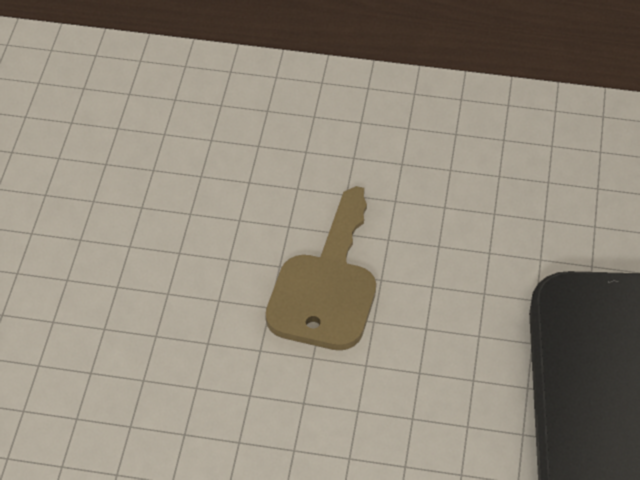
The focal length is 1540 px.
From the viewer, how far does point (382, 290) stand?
417 millimetres

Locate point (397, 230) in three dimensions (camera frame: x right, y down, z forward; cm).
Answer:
(2.2, -0.3, 43.0)

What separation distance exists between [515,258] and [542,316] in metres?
0.027

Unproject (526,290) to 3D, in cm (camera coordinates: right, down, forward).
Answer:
(5.6, 1.4, 41.7)

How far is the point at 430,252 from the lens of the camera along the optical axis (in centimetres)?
42.5

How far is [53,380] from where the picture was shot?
400 millimetres

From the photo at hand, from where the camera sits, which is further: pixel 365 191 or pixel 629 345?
pixel 365 191

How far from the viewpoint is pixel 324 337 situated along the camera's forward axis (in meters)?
0.405

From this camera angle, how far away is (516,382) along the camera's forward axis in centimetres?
39.9

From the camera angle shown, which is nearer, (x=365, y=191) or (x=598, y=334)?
(x=598, y=334)

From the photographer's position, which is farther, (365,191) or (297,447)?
(365,191)

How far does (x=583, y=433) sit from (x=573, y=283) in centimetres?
4.6

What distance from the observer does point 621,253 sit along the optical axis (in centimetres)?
42.5

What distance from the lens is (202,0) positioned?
5.790 feet

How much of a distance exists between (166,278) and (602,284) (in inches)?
4.62

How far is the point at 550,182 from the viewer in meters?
0.441

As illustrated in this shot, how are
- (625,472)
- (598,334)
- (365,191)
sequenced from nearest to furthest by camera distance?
(625,472)
(598,334)
(365,191)

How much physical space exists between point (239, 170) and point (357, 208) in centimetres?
3.7

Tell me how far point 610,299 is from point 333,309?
0.073 metres

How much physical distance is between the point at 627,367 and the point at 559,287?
0.096 ft

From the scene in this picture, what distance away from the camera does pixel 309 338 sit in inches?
15.92

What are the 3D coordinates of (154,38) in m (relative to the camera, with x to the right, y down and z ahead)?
(-0.051, -0.062, 0.477)

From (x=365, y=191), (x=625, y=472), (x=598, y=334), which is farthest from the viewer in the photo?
(x=365, y=191)
